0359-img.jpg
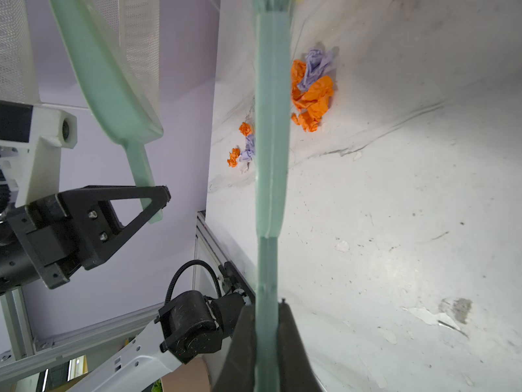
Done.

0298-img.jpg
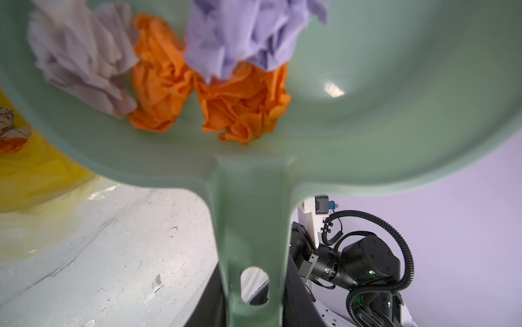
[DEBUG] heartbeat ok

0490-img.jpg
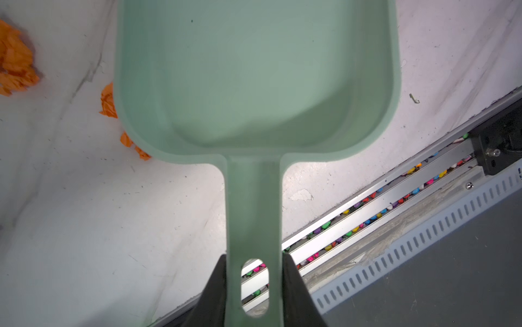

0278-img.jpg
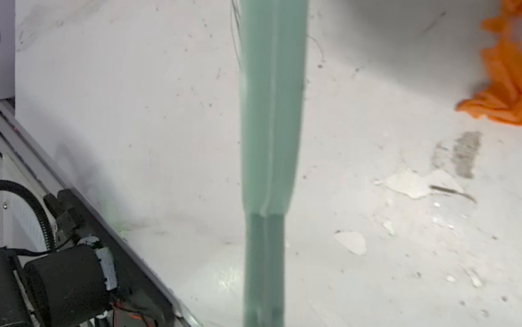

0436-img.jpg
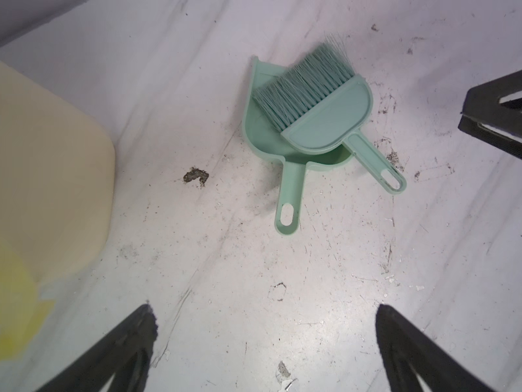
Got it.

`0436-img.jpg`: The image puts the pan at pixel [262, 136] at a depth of 11.1 inches.
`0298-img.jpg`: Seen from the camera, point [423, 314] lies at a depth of 24.0 inches.
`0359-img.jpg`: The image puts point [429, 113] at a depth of 6.7 inches.
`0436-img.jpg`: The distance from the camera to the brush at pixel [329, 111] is 10.4 inches.
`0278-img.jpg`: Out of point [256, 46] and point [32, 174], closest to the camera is point [256, 46].
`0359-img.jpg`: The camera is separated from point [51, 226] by 6.9 inches.
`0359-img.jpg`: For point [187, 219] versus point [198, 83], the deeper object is point [187, 219].
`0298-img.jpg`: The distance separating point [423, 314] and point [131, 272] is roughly 34.6 inches.
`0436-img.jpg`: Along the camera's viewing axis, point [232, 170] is 11.2 inches out.
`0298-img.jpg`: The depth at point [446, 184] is 21.8 inches.
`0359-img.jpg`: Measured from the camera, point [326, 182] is 10.1 inches away.
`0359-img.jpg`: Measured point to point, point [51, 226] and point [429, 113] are 12.2 inches apart.
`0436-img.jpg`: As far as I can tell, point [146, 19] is 11.8 inches from the camera.
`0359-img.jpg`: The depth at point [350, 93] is 8.8 inches.
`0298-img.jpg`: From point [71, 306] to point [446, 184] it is 35.6 inches.
